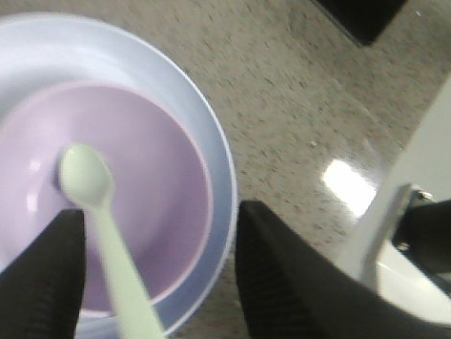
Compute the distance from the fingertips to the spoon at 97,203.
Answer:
Approx. 175mm
